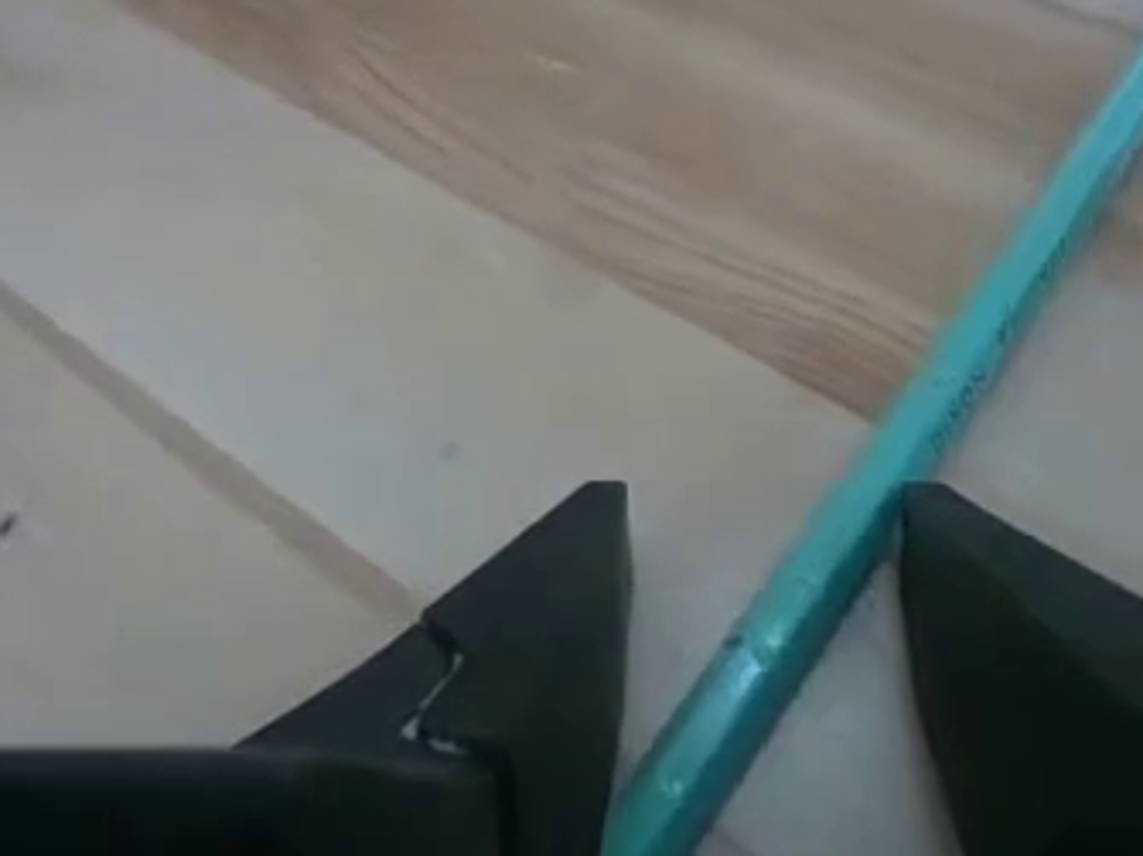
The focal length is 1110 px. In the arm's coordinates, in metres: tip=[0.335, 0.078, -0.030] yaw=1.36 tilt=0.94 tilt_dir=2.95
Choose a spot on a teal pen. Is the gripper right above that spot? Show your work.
Teal pen: at (748, 683)
Going straight down, the gripper lands at: (767, 526)
Offset right in the picture ≈ -0.003 m
Offset up in the picture ≈ -0.017 m
Picture right, in the arm's axes = (cos(yaw), sin(yaw)) = (cos(1.36), sin(1.36)) = (0.209, 0.978)
Picture up, in the arm's axes = (-sin(yaw), cos(yaw)) = (-0.978, 0.209)
Move = offset right · picture right + offset up · picture up = -0.003 · (0.209, 0.978) + (-0.017) · (-0.978, 0.209) = (0.016, -0.006) m
Target = tip + move = (0.335, 0.078) + (0.016, -0.006) = (0.351, 0.072) m
Distance to move = √(0.016² + (-0.006)²) = 0.017 m
Lined up (within 0.02 m)? 0.017 < 0.02, so yes
